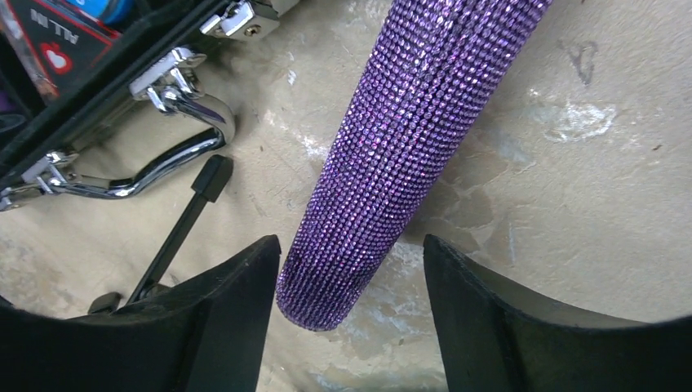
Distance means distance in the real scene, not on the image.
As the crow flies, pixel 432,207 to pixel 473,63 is 68 mm.
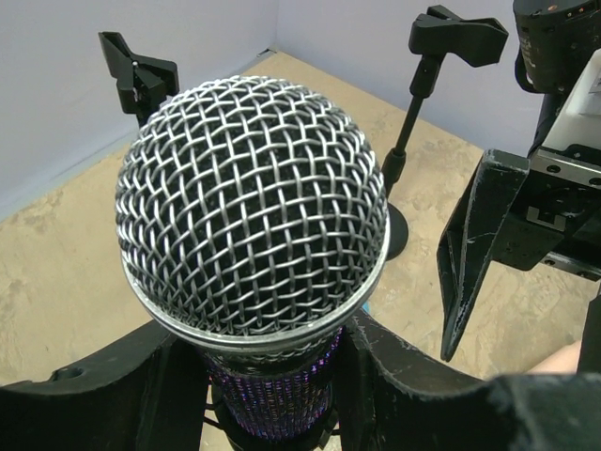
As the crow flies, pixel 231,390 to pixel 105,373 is 42 mm.
